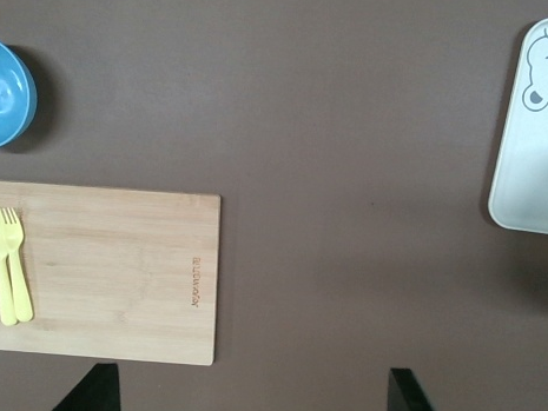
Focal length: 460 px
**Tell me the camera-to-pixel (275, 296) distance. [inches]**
24.6

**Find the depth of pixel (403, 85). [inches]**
22.9

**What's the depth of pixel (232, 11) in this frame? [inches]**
22.5

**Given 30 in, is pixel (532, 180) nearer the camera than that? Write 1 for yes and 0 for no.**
1

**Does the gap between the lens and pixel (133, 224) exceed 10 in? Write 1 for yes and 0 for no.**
1

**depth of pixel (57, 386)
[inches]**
25.7

